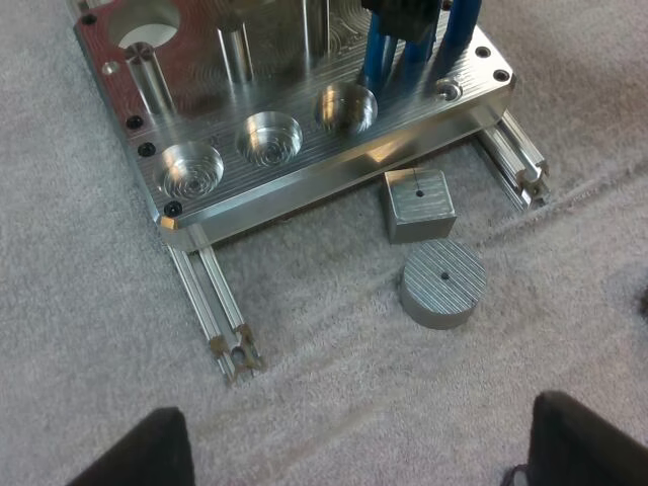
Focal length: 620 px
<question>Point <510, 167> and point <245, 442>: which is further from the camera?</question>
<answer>point <510, 167></answer>
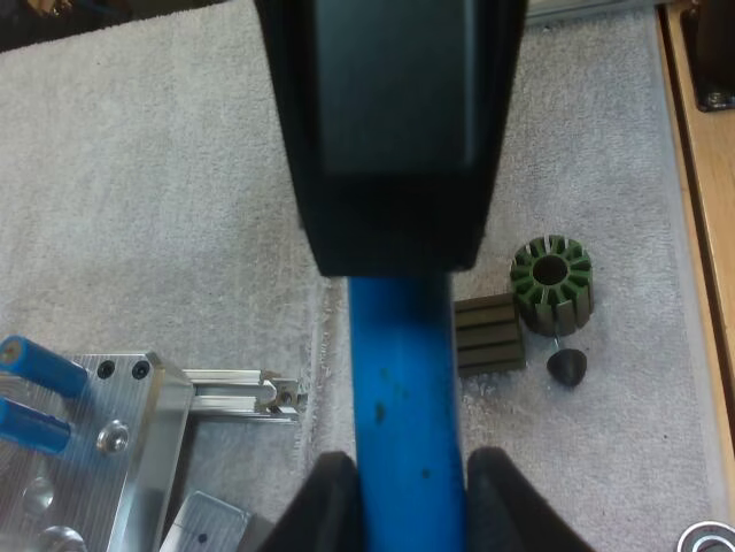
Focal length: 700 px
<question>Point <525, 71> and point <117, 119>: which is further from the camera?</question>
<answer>point <117, 119></answer>
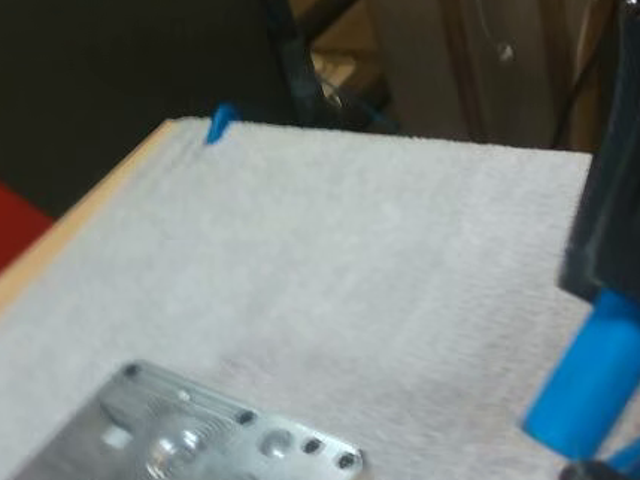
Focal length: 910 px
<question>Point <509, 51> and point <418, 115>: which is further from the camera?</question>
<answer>point <418, 115></answer>
